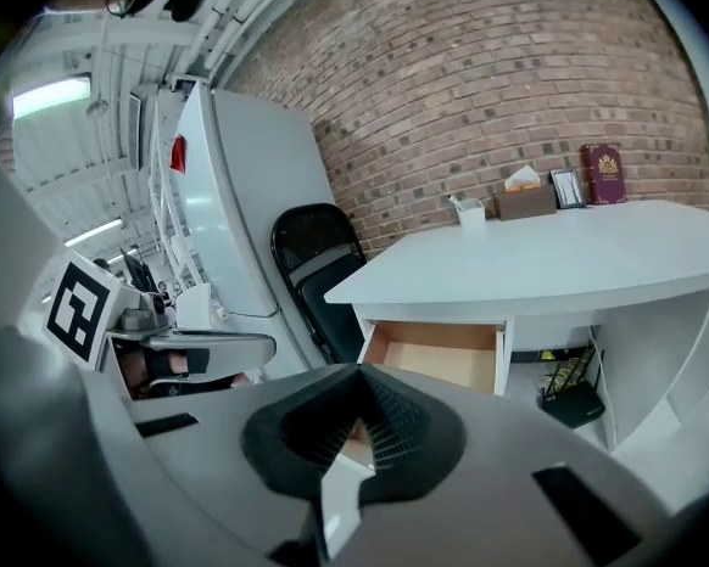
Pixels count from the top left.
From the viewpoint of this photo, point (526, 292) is 0.177 metres away.
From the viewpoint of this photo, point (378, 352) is 0.456 metres away.
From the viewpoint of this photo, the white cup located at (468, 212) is 0.552 metres away.
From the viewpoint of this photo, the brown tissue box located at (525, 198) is 0.430 metres away.
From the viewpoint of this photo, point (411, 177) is 0.708 metres away.
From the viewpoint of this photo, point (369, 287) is 0.361 metres away.
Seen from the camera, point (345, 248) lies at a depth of 0.854 metres.
